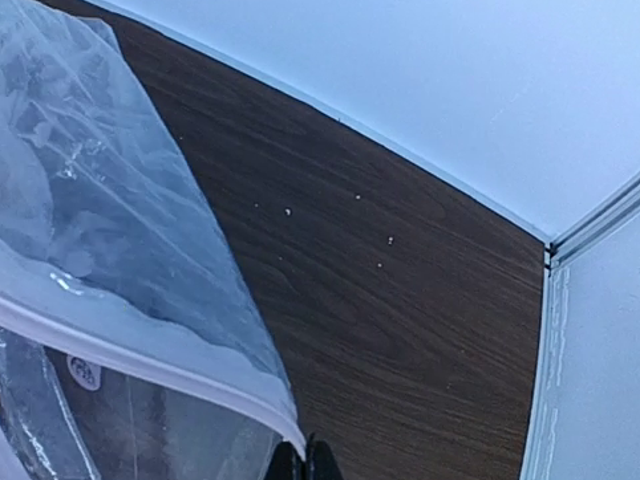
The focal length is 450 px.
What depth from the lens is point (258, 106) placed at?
50.8 centimetres

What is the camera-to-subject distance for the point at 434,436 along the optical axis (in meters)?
0.38

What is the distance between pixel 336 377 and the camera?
37.8 cm

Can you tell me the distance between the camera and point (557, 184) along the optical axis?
1.740ft

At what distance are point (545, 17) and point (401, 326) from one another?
1.145 feet

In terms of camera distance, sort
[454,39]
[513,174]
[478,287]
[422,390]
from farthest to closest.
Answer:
[513,174], [478,287], [454,39], [422,390]

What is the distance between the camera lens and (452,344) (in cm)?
43.6

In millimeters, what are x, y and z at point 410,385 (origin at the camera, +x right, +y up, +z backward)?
(85, -135, -398)

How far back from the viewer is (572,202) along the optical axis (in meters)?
0.54

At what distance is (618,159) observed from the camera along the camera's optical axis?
0.47 m

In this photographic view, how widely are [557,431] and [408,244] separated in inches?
10.91

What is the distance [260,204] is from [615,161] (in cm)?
43.1

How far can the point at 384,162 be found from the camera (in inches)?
20.97

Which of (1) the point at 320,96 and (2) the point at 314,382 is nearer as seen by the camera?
(2) the point at 314,382

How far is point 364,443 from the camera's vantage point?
0.35 meters

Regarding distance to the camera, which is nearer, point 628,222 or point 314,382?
point 314,382

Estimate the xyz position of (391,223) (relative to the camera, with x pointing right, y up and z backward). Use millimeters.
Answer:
(77, 18, -486)

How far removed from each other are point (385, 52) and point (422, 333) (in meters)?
0.31

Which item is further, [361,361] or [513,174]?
[513,174]

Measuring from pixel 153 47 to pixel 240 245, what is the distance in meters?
0.30

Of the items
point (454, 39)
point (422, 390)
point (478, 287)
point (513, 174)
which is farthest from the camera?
point (513, 174)

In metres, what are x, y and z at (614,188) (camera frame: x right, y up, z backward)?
(0.385, 0.062, -0.501)

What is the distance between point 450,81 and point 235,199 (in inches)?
10.94
